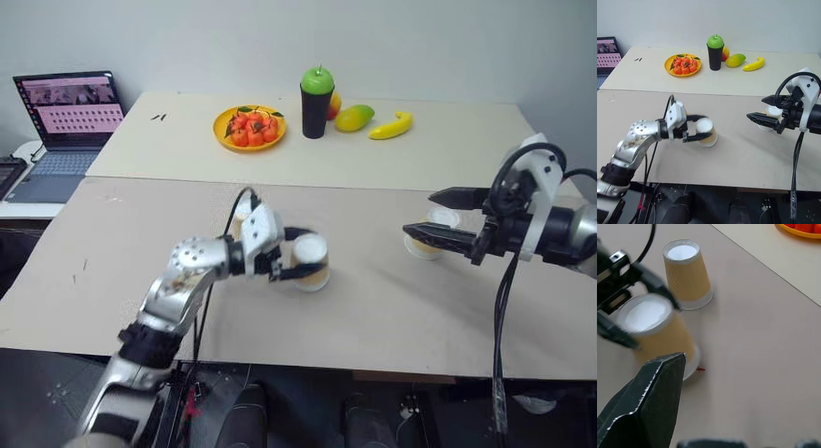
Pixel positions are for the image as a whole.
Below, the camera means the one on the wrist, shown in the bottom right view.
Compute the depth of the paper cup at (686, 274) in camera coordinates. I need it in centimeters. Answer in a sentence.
The distance from the camera to the paper cup at (686, 274) is 32.0 centimeters.

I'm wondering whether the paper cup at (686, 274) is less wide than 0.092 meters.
Yep

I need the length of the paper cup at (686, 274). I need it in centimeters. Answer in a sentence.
Taking its longest dimension, the paper cup at (686, 274) measures about 10.5 centimeters.

